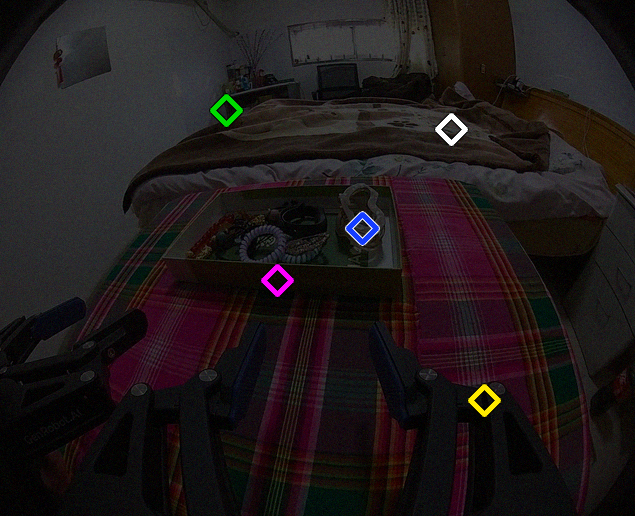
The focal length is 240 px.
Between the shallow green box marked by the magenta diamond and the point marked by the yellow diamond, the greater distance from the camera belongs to the shallow green box marked by the magenta diamond.
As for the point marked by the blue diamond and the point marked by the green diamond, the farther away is the point marked by the green diamond.
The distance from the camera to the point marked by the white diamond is 83.4cm.
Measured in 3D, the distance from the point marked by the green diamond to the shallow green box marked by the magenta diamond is 264.0cm.
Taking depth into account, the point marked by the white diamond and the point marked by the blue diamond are 99.6cm apart.
